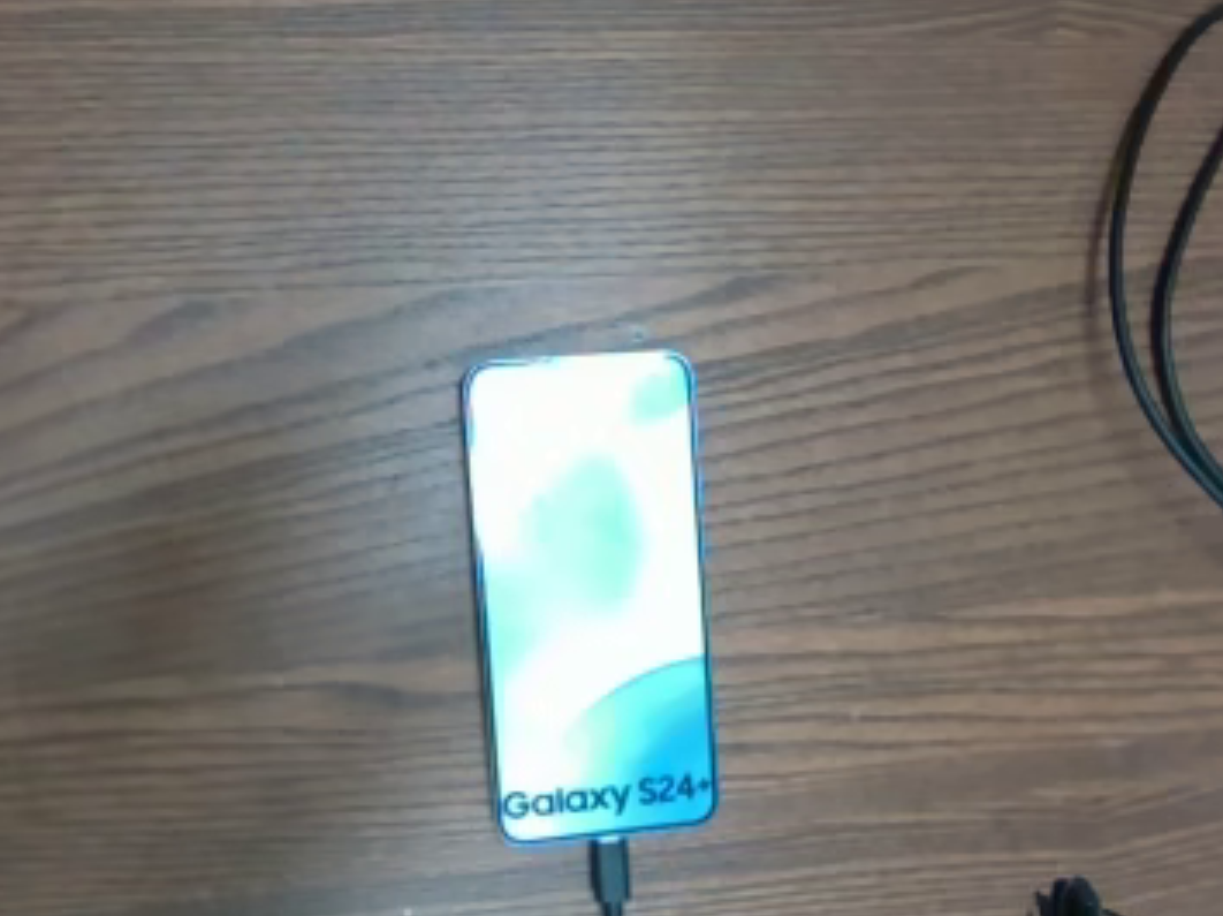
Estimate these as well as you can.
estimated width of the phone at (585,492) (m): 0.07
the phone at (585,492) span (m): 0.16
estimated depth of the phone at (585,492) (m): 0.37
